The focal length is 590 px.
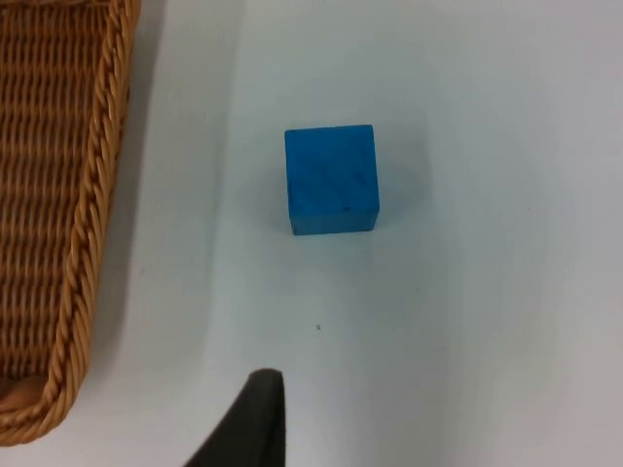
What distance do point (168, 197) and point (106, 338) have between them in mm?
93

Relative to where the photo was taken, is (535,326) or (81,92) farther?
(81,92)

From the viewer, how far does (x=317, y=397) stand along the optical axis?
344mm

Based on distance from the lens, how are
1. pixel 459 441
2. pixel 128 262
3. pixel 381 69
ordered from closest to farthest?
pixel 459 441
pixel 128 262
pixel 381 69

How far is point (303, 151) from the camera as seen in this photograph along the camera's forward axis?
0.324 m

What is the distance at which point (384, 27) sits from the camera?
397mm

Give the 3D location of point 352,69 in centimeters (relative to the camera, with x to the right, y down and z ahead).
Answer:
(2.8, -11.9, 39.0)

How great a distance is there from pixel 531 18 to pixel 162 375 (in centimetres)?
32.7

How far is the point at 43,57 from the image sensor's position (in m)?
0.382

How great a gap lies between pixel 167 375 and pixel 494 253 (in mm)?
207

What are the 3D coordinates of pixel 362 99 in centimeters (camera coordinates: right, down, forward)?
(3.4, -9.8, 38.5)

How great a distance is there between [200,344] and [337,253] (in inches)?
3.89

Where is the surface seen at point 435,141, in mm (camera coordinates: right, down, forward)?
(79, -69, 377)

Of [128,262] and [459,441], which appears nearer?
[459,441]

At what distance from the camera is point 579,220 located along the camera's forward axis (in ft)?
1.191

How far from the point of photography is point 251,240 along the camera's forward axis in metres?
0.366

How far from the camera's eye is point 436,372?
34.5cm

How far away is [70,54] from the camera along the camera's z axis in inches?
15.03

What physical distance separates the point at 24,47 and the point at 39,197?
0.102 meters

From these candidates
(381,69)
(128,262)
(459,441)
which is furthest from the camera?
(381,69)

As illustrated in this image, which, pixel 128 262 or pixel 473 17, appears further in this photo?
pixel 473 17

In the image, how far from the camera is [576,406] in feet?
1.111

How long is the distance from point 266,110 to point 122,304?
152mm
